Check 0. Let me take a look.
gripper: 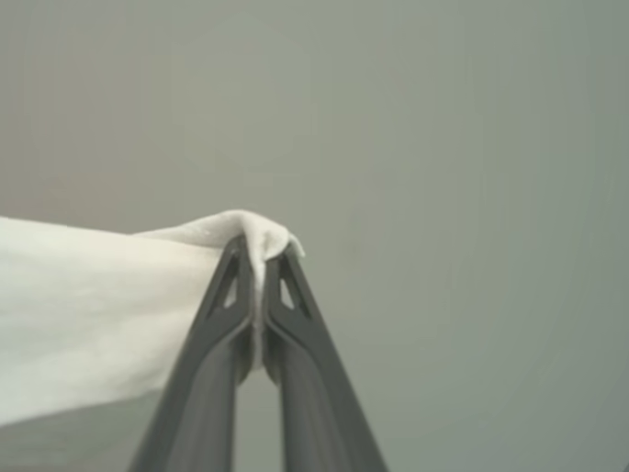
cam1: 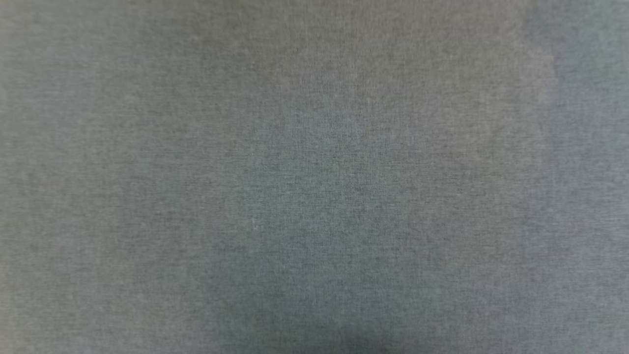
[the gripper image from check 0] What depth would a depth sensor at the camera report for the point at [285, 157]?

287 mm

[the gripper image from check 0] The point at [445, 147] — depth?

308 mm

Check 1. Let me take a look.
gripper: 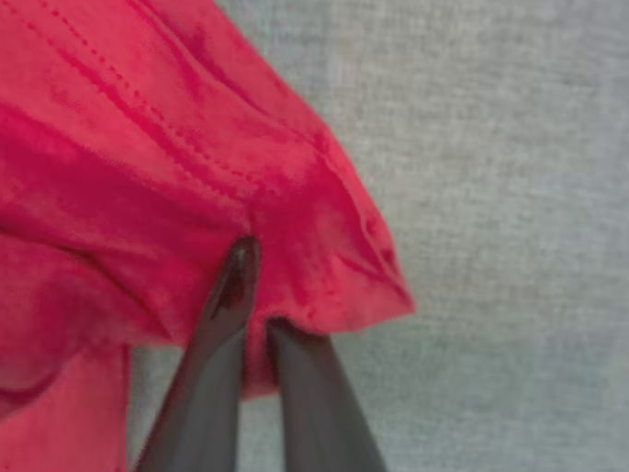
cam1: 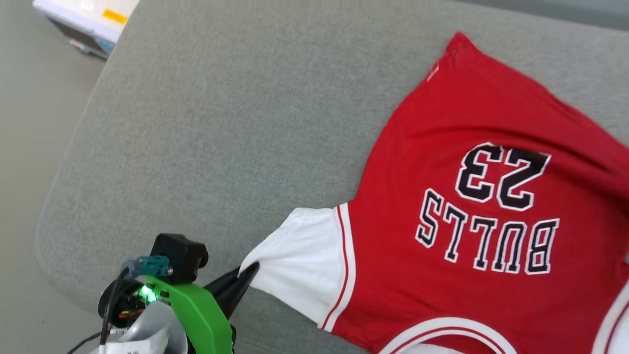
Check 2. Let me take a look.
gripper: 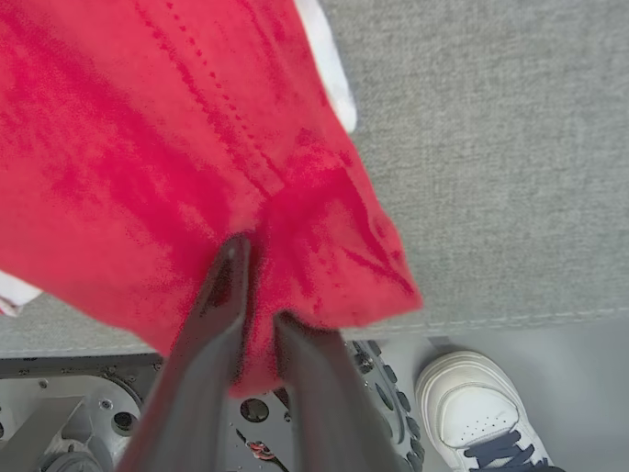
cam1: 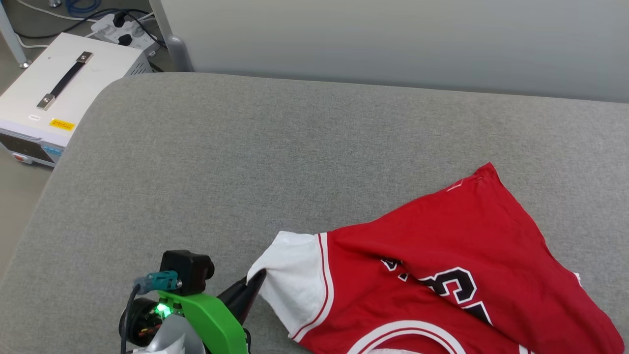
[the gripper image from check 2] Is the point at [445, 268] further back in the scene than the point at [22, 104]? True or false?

true

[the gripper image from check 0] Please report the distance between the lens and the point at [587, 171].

341 mm

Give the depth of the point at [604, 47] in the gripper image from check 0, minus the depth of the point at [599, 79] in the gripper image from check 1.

203 mm

